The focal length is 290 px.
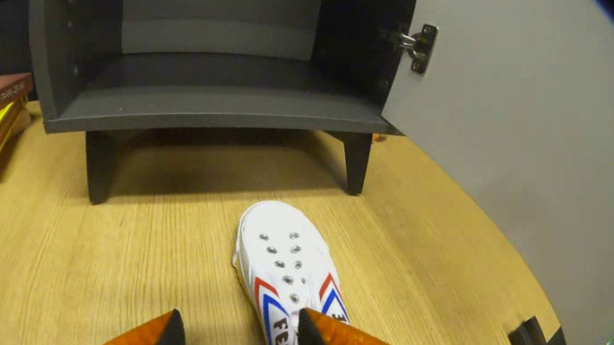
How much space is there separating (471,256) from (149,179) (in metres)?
0.43

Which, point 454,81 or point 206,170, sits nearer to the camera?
point 454,81

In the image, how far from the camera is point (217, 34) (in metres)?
0.40

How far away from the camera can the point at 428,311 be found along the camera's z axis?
253 millimetres

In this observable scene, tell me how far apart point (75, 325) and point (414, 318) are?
11.88 inches

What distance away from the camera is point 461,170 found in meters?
0.23

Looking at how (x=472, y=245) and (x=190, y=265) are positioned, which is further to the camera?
(x=472, y=245)

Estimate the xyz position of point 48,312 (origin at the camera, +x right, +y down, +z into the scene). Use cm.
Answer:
(-19.9, 12.7, 13.9)

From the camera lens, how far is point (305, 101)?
0.973ft

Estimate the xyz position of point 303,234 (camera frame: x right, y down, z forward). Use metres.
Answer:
(-0.002, 0.060, 0.244)

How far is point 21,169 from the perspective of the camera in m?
0.25

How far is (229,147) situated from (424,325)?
0.35 meters

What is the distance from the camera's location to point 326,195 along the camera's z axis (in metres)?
0.37

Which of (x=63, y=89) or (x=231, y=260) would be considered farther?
(x=231, y=260)

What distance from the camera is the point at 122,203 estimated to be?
0.26 m

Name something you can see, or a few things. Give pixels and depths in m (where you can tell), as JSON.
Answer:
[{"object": "wooden desk", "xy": [21, 275], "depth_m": 0.149}, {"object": "pale cabinet door", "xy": [522, 132]}, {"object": "dark shoe cabinet", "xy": [218, 105], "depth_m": 0.239}]

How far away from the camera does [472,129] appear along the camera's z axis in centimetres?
21.9

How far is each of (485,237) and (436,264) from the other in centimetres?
14.8
